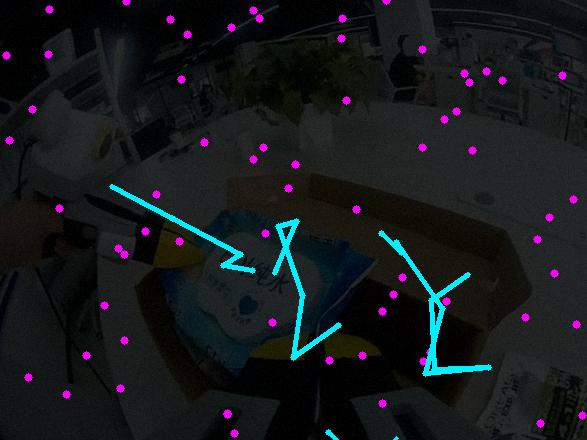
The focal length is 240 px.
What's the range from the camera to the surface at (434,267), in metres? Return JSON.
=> {"result_m": 0.190}
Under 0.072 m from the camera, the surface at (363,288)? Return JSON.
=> {"result": false}
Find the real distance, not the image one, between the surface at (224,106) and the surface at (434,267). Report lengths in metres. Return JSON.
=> {"result_m": 6.655}
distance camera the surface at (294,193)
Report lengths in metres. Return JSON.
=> {"result_m": 0.374}
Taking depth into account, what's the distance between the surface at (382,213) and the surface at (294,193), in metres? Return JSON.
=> {"result_m": 0.136}
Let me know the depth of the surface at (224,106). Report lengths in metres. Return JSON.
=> {"result_m": 5.772}
